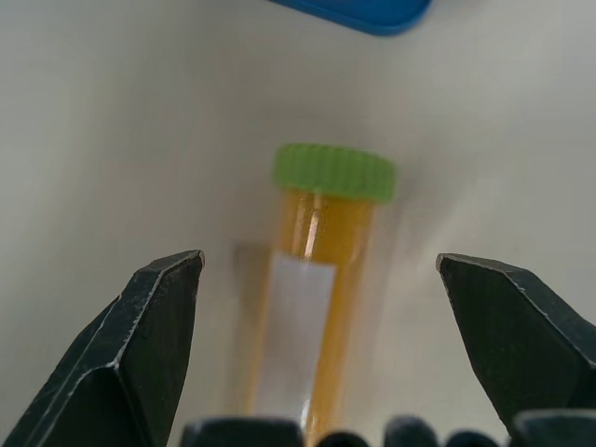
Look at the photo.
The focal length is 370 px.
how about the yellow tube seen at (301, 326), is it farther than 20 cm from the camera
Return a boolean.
False

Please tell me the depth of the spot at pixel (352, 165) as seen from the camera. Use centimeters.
9.9 cm.

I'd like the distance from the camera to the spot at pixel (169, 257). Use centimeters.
8.9 cm.

